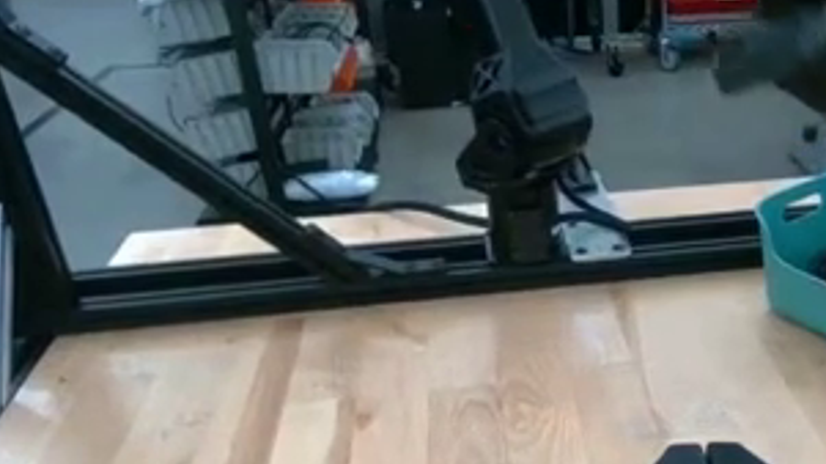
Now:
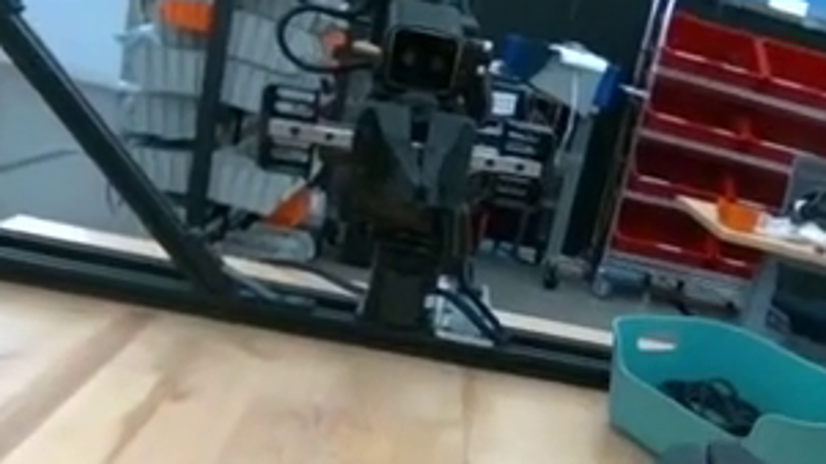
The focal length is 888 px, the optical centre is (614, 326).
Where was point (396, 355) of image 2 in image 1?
[540, 291]
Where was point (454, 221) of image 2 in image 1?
[559, 141]
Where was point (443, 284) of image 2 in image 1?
[562, 204]
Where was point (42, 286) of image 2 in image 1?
[190, 321]
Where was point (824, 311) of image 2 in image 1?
out of view
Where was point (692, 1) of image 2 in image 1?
out of view
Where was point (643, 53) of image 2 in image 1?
out of view
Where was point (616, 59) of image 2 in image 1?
out of view
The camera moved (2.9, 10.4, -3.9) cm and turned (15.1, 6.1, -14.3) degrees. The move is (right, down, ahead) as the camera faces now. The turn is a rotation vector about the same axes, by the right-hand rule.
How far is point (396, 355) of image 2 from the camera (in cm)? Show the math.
Match in image 1: (540, 291)
Lens distortion: small
Corrected for the turn = (540, 291) rotated by (-15.1, -6.1, 14.3) degrees = (423, 497)
Parallax in y = 497 − 355 = 142 px
Pixels from centre = 497 − 326 = 171 px
Depth = (focal length × move down − pixels from centre × move ahead) / parallax = (888 × 10.4 − 171 × (-3.9)) / 142 = (9235.2 − (-666.9)) / 142 = 9902.1 / 142 = 69.7 cm
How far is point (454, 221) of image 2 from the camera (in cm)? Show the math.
Match in image 1: (559, 141)
Lens distortion: small
Corrected for the turn = (559, 141) rotated by (-15.1, -6.1, 14.3) degrees = (484, 355)
Parallax in y = 355 − 221 = 134 px
Pixels from centre = 355 − 326 = 29 px
Depth = (focal length × move down − pixels from centre × move ahead) / parallax = (888 × 10.4 − 29 × (-3.9)) / 134 = (9235.2 − (-113.1)) / 134 = 9348.3 / 134 = 69.8 cm
